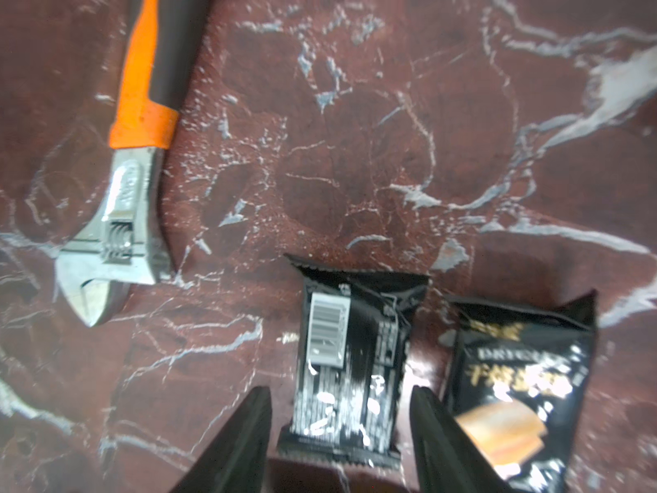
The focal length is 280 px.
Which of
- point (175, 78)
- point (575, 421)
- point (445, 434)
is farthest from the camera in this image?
point (175, 78)

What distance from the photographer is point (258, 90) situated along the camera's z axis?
0.11 meters

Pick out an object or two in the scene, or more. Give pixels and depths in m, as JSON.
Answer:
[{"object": "black cookie", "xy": [348, 362], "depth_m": 0.109}, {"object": "table", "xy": [377, 171], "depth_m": 0.108}]

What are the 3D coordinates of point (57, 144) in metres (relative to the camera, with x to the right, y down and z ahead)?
(-0.135, -0.048, 0.143)

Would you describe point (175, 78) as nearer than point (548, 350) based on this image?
No

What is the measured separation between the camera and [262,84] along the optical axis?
0.11 metres

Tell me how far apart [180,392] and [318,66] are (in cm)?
16.1

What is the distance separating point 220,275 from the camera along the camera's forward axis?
13.3 cm

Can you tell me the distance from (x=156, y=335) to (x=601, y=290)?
0.644 feet

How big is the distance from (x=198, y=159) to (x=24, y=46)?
0.10 meters

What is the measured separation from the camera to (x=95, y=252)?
131 millimetres

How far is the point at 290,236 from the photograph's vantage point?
0.398ft

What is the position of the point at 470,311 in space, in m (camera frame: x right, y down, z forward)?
(0.047, 0.020, 0.090)

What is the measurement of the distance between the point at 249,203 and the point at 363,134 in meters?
0.06

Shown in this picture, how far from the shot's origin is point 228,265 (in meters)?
0.13

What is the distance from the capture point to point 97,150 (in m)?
0.14

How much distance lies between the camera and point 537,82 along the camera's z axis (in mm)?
91

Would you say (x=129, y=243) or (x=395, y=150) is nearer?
(x=395, y=150)
